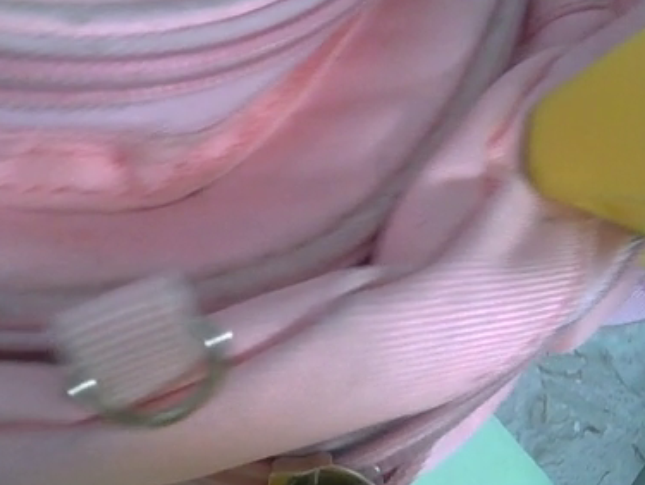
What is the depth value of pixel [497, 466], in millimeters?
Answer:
I'd say 266 mm.
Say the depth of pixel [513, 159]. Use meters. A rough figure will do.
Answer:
0.11 m from the camera.
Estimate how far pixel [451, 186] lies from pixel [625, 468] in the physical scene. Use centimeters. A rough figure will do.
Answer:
They're about 34 cm apart.
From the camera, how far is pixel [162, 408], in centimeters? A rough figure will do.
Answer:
Maybe 8 cm.
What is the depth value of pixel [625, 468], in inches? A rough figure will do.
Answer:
About 15 in from the camera.
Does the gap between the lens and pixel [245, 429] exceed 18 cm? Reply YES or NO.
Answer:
NO.
